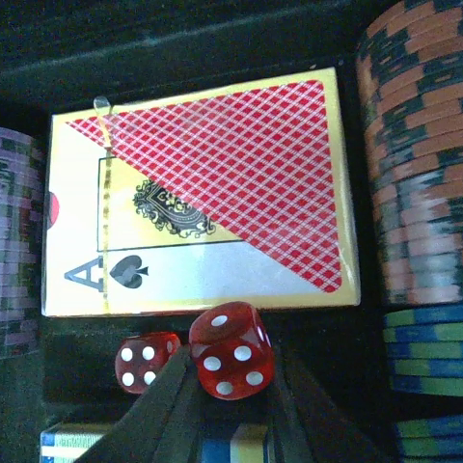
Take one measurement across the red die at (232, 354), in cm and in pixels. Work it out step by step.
True size ≈ 2.1 cm
Endpoints: (216, 306), (246, 396)
Size in pixels = √((246 - 216)² + (396 - 306)²) = 95 px
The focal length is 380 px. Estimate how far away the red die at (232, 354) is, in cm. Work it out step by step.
Depth = focal length × true size / size in pixels = 380 × 2.1 / 95 = 8.4 cm
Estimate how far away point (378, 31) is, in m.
0.090
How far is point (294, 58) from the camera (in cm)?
10.5
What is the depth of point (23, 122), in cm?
12.6
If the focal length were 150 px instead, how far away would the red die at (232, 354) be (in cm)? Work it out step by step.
Depth = focal length × true size / size in pixels = 150 × 2.1 / 95 = 3.3 cm
